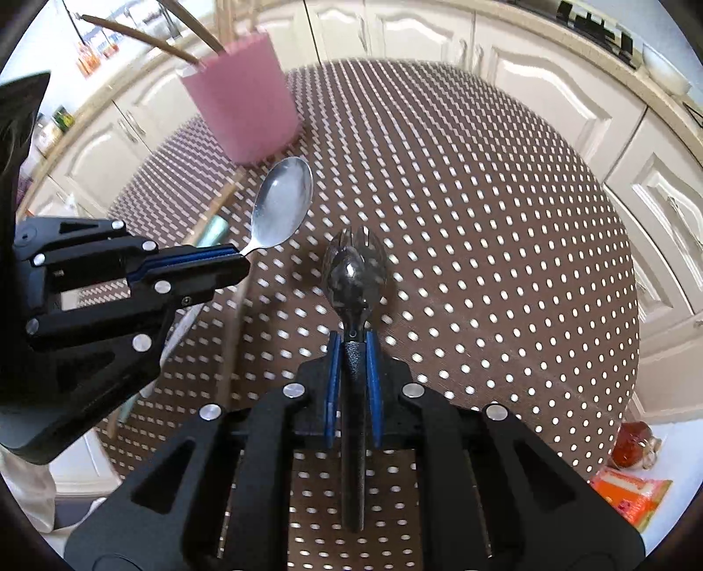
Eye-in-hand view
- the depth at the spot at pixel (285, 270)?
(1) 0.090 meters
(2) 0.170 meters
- 2
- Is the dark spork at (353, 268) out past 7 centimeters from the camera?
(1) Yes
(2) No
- 1
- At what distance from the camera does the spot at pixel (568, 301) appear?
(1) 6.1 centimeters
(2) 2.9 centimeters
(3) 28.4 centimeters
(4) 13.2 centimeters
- 4
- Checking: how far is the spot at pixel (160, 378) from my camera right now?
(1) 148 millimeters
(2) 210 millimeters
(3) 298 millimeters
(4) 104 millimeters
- 1
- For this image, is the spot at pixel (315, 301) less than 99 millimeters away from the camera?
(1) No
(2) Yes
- 1
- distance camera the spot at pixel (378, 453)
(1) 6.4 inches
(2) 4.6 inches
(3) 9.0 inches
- 2
